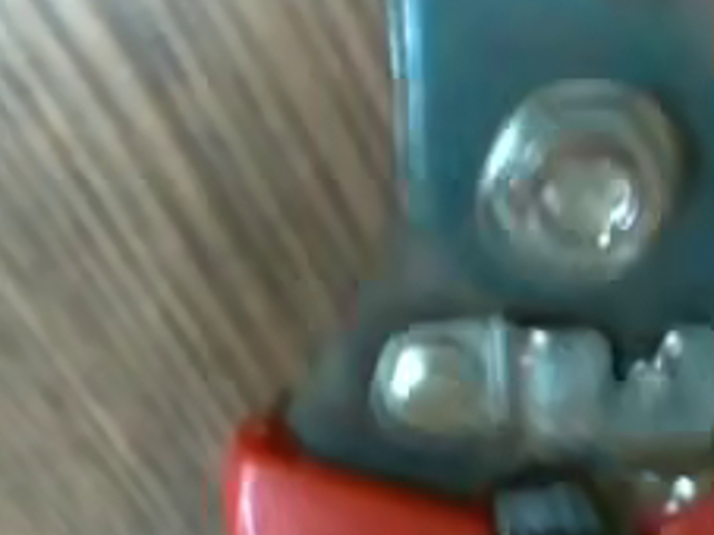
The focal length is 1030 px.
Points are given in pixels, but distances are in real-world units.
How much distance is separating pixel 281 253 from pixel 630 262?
0.088 ft

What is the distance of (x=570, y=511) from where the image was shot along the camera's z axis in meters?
0.078

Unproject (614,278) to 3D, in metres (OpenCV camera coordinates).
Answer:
(0.020, 0.001, 0.076)

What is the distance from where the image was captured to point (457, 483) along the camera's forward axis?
0.252 ft

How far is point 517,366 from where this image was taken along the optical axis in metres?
0.076

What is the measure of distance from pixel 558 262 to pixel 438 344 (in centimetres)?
1.1

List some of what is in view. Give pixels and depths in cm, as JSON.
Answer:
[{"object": "pliers", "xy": [574, 187], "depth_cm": 7.5}]

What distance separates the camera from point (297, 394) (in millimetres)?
83

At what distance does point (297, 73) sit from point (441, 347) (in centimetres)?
2.3

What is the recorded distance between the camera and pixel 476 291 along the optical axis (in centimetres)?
7.7

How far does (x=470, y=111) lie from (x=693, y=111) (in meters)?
0.017

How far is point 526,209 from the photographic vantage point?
0.248 feet

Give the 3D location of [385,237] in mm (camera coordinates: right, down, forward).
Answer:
(2, -2, 80)

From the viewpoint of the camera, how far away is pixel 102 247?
80mm

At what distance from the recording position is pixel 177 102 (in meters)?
0.077
